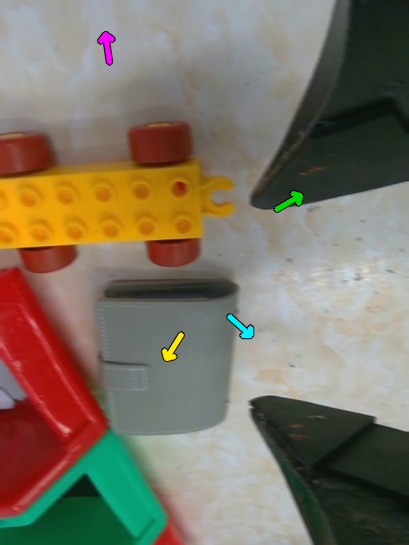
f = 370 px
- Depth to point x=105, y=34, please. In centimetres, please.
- 15.6 cm
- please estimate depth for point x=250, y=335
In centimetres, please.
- 23.1 cm
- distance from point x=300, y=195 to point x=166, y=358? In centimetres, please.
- 12.0 cm
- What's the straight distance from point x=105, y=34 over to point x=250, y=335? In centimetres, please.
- 17.1 cm
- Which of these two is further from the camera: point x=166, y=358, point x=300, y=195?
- point x=166, y=358
